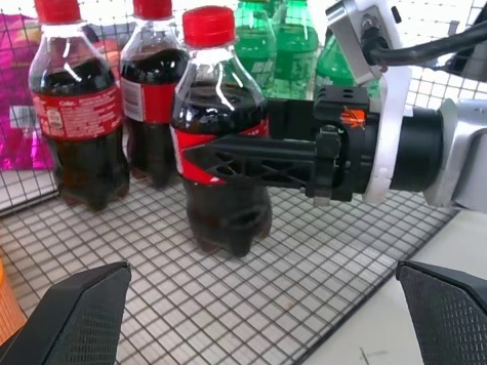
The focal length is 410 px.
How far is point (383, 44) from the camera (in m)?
0.189
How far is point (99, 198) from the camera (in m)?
0.330
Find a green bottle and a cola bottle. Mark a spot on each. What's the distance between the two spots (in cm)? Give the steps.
Green bottle: at (255, 38), depth ≈ 36.7 cm
Cola bottle: at (219, 102), depth ≈ 23.5 cm
Offset in the image plane ≈ 10.6 cm
Depth offset = 36.7 - 23.5 = 13.2 cm
Straight-line distance = sqrt(offset in the image plane^2 + depth offset^2) = sqrt(10.6^2 + 13.2^2) = 16.9 cm
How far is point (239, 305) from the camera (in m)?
0.266
